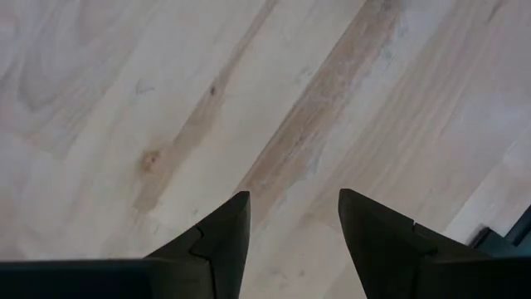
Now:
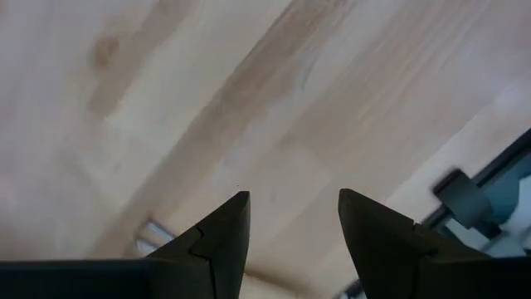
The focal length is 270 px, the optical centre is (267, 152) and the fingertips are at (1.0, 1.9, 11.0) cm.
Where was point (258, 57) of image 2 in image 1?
[273, 149]
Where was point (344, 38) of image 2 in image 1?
[346, 124]
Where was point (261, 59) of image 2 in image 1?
[276, 150]
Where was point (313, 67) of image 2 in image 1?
[321, 152]
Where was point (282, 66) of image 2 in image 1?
[294, 155]
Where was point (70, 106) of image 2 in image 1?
[120, 207]
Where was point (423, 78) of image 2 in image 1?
[426, 146]
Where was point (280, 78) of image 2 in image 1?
[293, 165]
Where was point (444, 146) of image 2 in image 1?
[466, 203]
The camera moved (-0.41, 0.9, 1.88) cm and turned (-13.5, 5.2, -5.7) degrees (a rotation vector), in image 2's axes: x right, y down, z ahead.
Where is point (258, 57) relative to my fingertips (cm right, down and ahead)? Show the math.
Match in image 1: (273, 149)
Lens distortion: small
With the camera's turn undone = (273, 149) rotated by (13.5, -5.2, 5.7) degrees = (252, 83)
Disparity in y = 83 - 57 = 26 px
Pixels from centre = 83 - 152 = -69 px
Depth = (focal length * move down - pixels from centre * move ahead) / disparity = (270 * 0.9 - (-69) * 1.88) / 26 = (243 - (-129.72)) / 26 = 372.72 / 26 = 14.3 cm
Right of the camera = (x - centre x) * depth / focal length = (258 - 267) * 14.3 / 270 = -0.5 cm
Down from the camera = (y - centre y) * depth / focal length = (57 - 152) * 14.3 / 270 = -5.0 cm
From the fingertips = (right, down, depth) - fingertips = (-0.5, -5.0, 14.3) - (1.0, 1.9, 11.0) = (-1.5, -6.9, 3.3) cm
Between the fingers? no
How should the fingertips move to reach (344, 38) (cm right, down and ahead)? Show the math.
Match in image 1: (346, 124)
Lens distortion: small
With the camera's turn undone = (346, 124) rotated by (13.5, -5.2, 5.7) degrees = (329, 66)
Disparity in y = 66 - 38 = 28 px
Pixels from centre = 66 - 152 = -86 px
Depth = (focal length * move down - pixels from centre * move ahead) / disparity = (270 * 0.9 - (-86) * 1.88) / 28 = (243 - (-161.68)) / 28 = 404.68 / 28 = 14.5 cm
Right of the camera = (x - centre x) * depth / focal length = (344 - 267) * 14.5 / 270 = 4.1 cm
Down from the camera = (y - centre y) * depth / focal length = (38 - 152) * 14.5 / 270 = -6.1 cm
From the fingertips = (right, down, depth) - fingertips = (4.1, -6.1, 14.5) - (1.0, 1.9, 11.0) = (3.1, -8.0, 3.5) cm
Between the fingers? no
